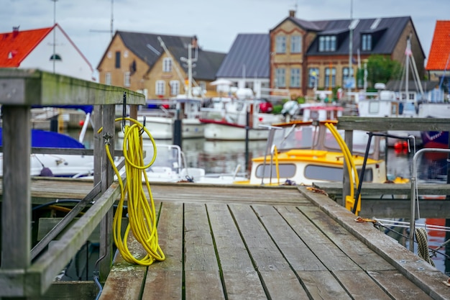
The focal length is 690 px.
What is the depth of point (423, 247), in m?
6.605
